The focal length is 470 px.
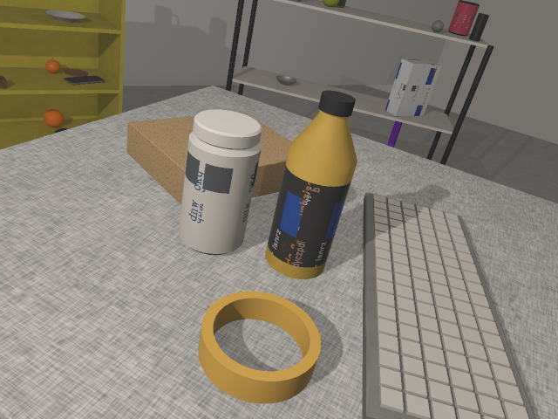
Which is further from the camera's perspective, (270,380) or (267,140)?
(267,140)

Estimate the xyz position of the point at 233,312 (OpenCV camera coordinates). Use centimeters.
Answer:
(-3.8, 8.7, 39.5)

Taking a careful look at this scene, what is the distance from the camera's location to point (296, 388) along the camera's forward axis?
0.34 metres

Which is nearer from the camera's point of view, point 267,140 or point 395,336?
point 395,336

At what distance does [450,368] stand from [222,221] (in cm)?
23.3

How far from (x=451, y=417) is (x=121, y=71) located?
1886 millimetres

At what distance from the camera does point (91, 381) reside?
12.75 inches

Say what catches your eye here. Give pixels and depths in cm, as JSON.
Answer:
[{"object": "bottle", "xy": [313, 190], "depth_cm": 42.1}, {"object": "keyboard", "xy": [431, 321], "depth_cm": 42.9}, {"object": "jar", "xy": [219, 181], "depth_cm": 42.7}]

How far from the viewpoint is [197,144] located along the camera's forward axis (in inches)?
16.59

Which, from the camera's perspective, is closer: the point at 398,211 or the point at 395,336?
the point at 395,336

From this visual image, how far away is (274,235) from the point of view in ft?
1.53

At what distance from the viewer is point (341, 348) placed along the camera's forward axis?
400mm

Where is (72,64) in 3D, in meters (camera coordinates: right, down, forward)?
(-0.911, -0.642, 2.057)

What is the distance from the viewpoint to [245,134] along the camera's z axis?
415mm

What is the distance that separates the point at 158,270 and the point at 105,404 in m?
0.15

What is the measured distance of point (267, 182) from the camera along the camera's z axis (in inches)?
23.51

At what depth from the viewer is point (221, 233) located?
45.7 centimetres

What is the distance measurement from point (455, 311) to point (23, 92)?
1.79 meters
